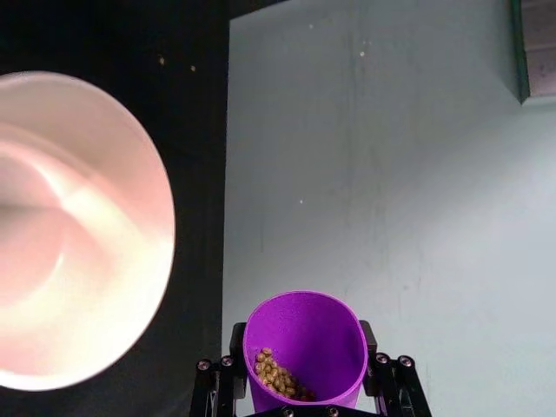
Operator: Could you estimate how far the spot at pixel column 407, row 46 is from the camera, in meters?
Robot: The spot at pixel column 407, row 46 sits about 0.722 m away.
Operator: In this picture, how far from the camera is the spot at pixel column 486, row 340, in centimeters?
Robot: Depth: 61.7 cm.
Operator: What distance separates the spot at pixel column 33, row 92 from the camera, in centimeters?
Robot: Estimated at 13.6 cm.
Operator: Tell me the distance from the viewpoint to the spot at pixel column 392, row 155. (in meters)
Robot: 0.702 m or so.
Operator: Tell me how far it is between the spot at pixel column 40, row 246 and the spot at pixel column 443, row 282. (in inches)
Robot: It's about 25.6 in.
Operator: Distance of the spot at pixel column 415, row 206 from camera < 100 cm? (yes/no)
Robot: yes
